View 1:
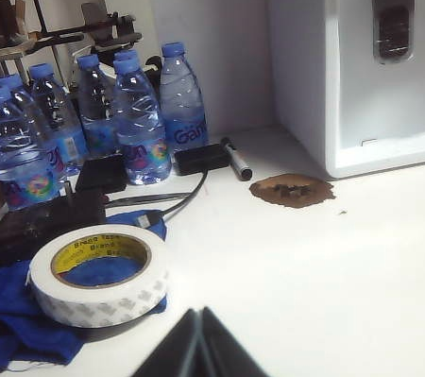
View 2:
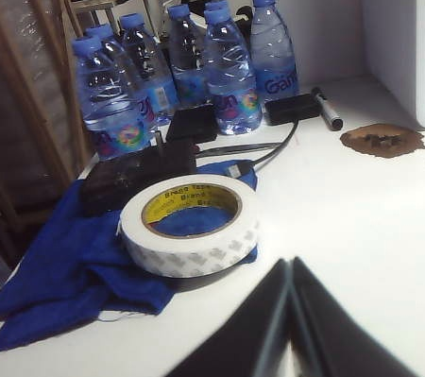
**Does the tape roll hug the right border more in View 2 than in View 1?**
yes

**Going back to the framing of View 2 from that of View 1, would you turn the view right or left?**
left

